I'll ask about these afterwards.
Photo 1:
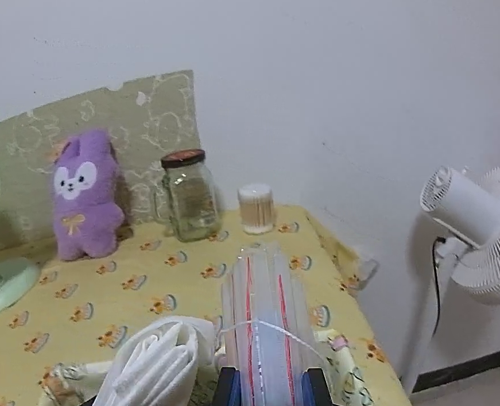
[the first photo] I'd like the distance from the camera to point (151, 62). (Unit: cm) approximately 58.7cm
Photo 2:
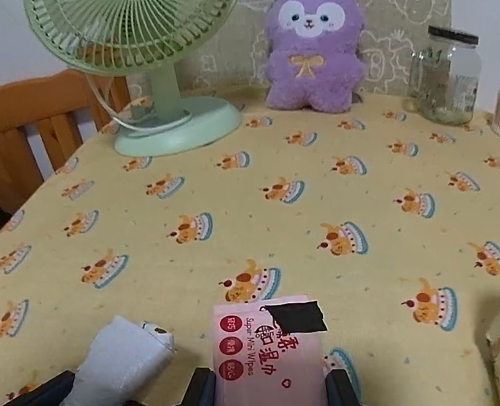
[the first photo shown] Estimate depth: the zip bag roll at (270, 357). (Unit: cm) approximately 11.1cm
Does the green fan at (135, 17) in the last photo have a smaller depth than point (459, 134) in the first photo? yes
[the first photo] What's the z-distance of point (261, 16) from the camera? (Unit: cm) approximately 57.6cm
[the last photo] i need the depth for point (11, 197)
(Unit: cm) approximately 79.1cm
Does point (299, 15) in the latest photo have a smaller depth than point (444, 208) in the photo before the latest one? yes
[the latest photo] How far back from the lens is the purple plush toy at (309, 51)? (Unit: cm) approximately 44.3cm
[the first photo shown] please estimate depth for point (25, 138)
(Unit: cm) approximately 59.4cm
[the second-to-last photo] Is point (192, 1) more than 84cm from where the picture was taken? no
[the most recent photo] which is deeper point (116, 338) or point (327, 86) point (327, 86)
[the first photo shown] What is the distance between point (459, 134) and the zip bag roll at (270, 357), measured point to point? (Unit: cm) approximately 75.1cm
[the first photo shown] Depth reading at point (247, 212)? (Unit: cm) approximately 57.6cm
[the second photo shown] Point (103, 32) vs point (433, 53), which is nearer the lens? point (103, 32)
